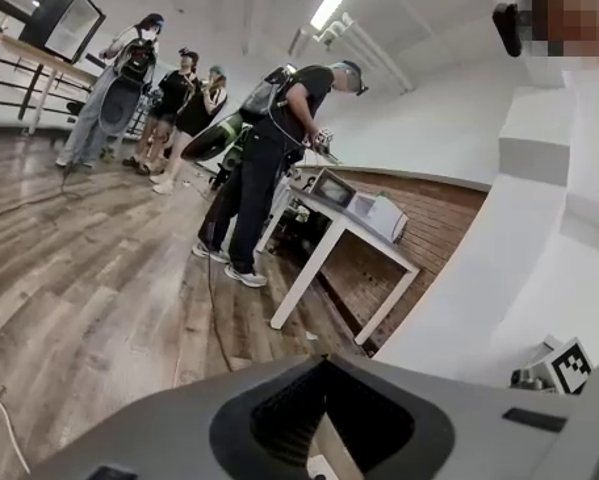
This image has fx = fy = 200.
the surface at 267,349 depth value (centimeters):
90
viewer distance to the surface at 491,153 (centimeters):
93
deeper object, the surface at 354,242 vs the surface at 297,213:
surface at 297,213
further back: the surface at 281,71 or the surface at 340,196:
surface at 340,196
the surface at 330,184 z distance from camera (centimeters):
167
